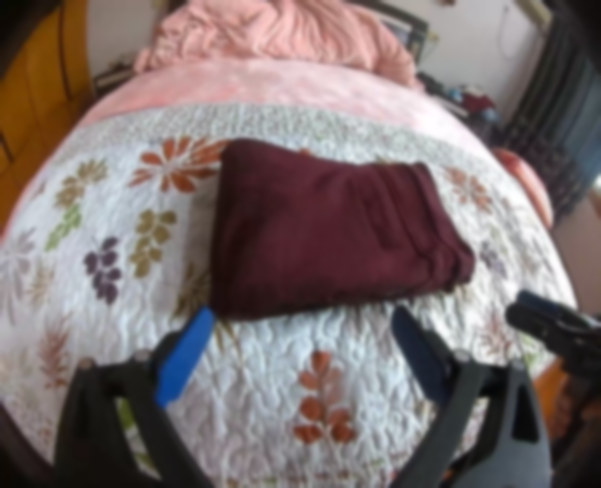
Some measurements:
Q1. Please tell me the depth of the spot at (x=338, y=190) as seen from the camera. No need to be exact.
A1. 25 cm

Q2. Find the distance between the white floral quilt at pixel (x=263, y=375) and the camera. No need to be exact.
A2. 19 cm

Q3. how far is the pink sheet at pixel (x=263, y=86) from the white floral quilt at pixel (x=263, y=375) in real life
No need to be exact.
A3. 71 cm

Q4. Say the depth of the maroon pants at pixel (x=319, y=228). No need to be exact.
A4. 21 cm

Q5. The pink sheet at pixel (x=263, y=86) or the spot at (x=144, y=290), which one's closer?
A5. The spot at (x=144, y=290)

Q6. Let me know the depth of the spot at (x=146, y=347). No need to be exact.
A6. 17 cm

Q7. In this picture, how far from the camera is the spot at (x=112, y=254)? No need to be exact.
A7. 21 cm

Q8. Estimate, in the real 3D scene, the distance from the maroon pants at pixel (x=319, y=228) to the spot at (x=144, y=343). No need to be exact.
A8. 21 cm

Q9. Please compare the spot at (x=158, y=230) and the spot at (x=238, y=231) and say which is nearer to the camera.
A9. The spot at (x=238, y=231)

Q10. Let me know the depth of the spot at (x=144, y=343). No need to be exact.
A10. 17 cm

